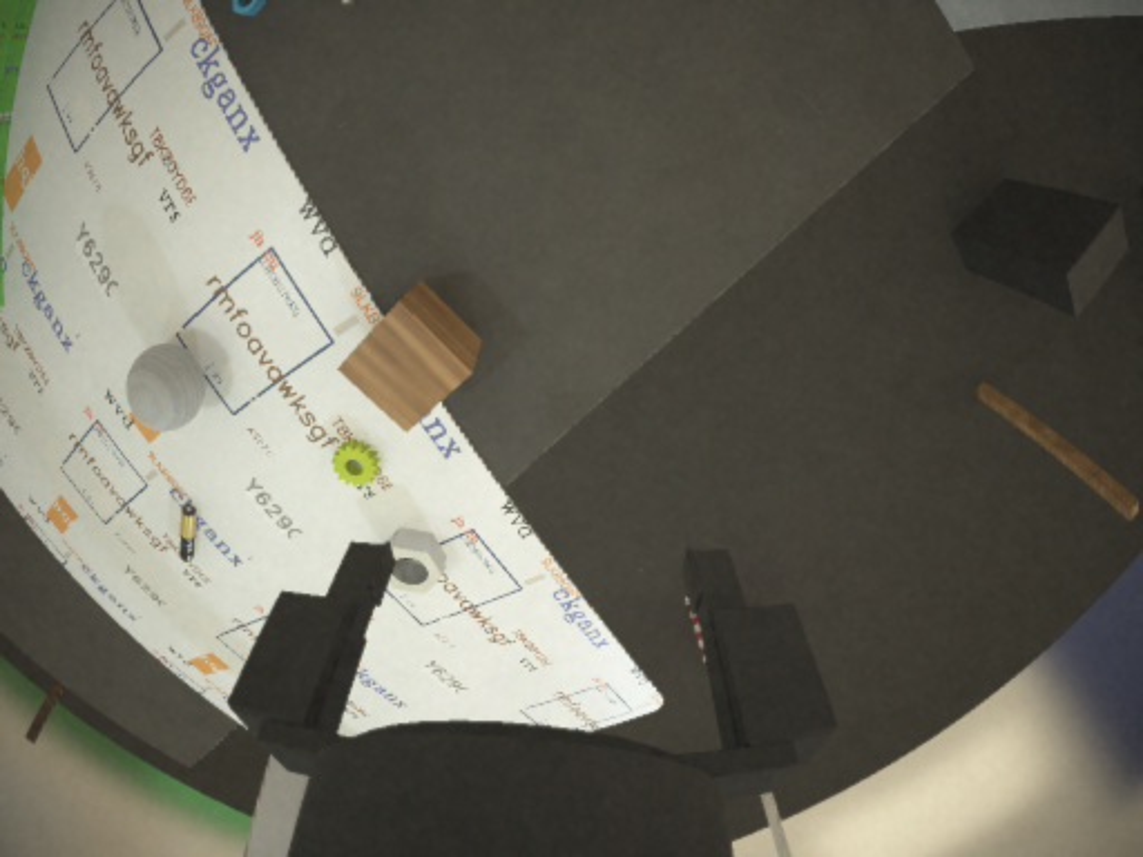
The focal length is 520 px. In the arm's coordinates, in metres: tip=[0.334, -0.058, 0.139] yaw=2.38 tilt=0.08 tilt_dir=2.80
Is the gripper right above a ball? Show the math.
Ball: pixel (166, 387)
Going straight down, the gripper lands at: (533, 398)
Gap right in the picture ≈ -0.166 m
Gap up in the picture ≈ 0.031 m
Picture right, in the arm's axes = (cos(yaw), sin(yaw)) = (cos(2.38), sin(2.38)) = (-0.724, 0.690)
Picture up, in the arm's axes = (-sin(yaw), cos(yaw)) = (-0.690, -0.724)
Move = gap right × picture right + gap up × picture up = -0.166 × (-0.724, 0.690) + 0.031 × (-0.690, -0.724) = (0.099, -0.137) m
New position = tip + move = (0.334, -0.058) + (0.099, -0.137) = (0.433, -0.195) m
Distance to move = √(0.099² + (-0.137)²) = 0.169 m
Lined up (within 0.02 m)? 0.169 ≥ 0.02, so no
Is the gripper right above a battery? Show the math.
Battery: pixel (186, 532)
Going straight down, the gripper lands at: (533, 398)
Gap right in the picture ≈ -0.218 m
Gap up in the picture ≈ -0.075 m
Picture right, in the arm's axes = (cos(yaw), sin(yaw)) = (cos(2.38), sin(2.38)) = (-0.724, 0.690)
Picture up, in the arm's axes = (-sin(yaw), cos(yaw)) = (-0.690, -0.724)
Move = gap right × picture right + gap up × picture up = -0.218 × (-0.724, 0.690) + (-0.075) × (-0.690, -0.724) = (0.210, -0.096) m
New position = tip + move = (0.334, -0.058) + (0.210, -0.096) = (0.544, -0.154) m
Distance to move = √(0.210² + (-0.096)²) = 0.231 m
Lined up (within 0.02 m)? 0.231 ≥ 0.02, so no
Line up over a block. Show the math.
Block: pixel (414, 358)
Going straight down, the gripper lands at: (533, 398)
Gap right in the picture ≈ -0.044 m
Gap up in the picture ≈ 0.037 m
Picture right, in the arm's axes = (cos(yaw), sin(yaw)) = (cos(2.38), sin(2.38)) = (-0.724, 0.690)
Picture up, in the arm's axes = (-sin(yaw), cos(yaw)) = (-0.690, -0.724)
Move = gap right × picture right + gap up × picture up = -0.044 × (-0.724, 0.690) + 0.037 × (-0.690, -0.724) = (0.006, -0.057) m
New position = tip + move = (0.334, -0.058) + (0.006, -0.057) = (0.340, -0.115) m
Distance to move = √(0.006² + (-0.057)²) = 0.057 m
Already lined up (within 0.02 m)? 0.057 ≥ 0.02, so no
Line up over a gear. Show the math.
Gear: pixel (356, 472)
Going straight down, the gripper lands at: (533, 398)
Gap right in the picture ≈ -0.091 m
Gap up in the picture ≈ -0.035 m
Picture right, in the arm's axes = (cos(yaw), sin(yaw)) = (cos(2.38), sin(2.38)) = (-0.724, 0.690)
Picture up, in the arm's axes = (-sin(yaw), cos(yaw)) = (-0.690, -0.724)
Move = gap right × picture right + gap up × picture up = -0.091 × (-0.724, 0.690) + (-0.035) × (-0.690, -0.724) = (0.090, -0.037) m
New position = tip + move = (0.334, -0.058) + (0.090, -0.037) = (0.424, -0.095) m
Distance to move = √(0.090² + (-0.037)²) = 0.097 m
Already lined up (within 0.02 m)? 0.097 ≥ 0.02, so no
